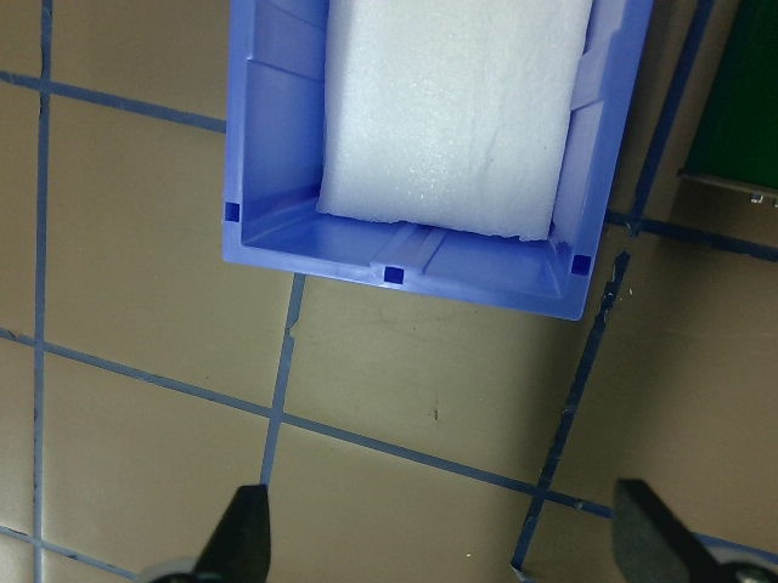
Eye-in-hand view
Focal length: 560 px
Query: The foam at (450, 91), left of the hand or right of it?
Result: Right.
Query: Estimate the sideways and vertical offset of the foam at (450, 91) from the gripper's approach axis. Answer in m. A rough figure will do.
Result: 0.03 m right and 0.17 m up.
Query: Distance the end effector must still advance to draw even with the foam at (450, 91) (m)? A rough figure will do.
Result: 0.23 m.
